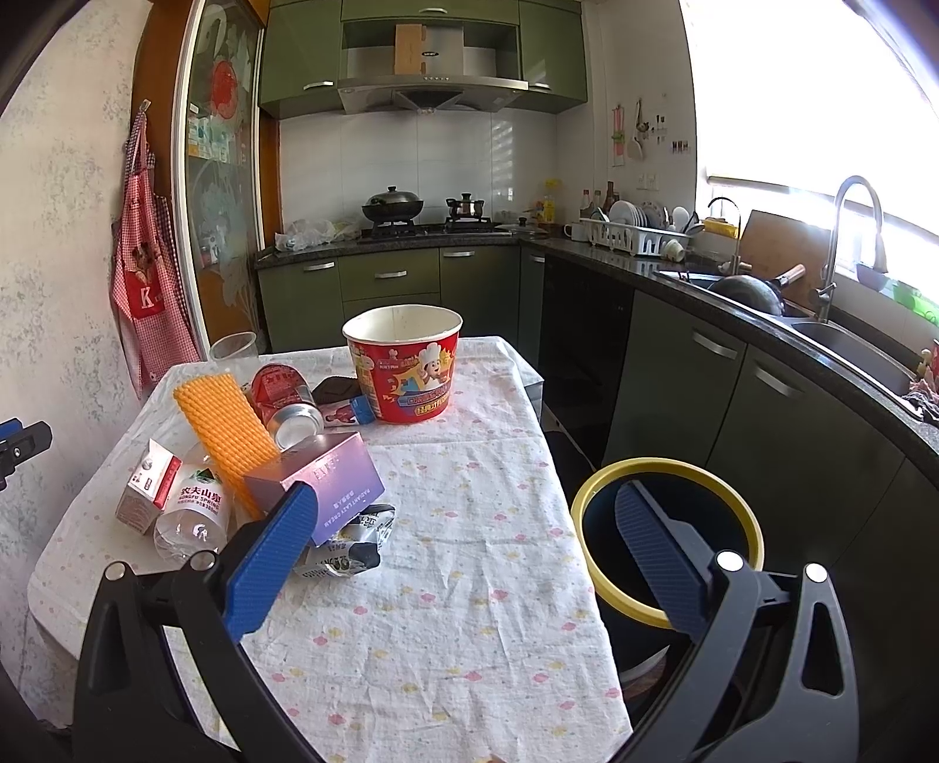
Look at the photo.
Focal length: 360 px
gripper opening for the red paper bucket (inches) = 4
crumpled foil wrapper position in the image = (347, 546)
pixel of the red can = (285, 394)
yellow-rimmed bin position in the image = (719, 516)
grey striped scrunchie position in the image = Not in this picture.
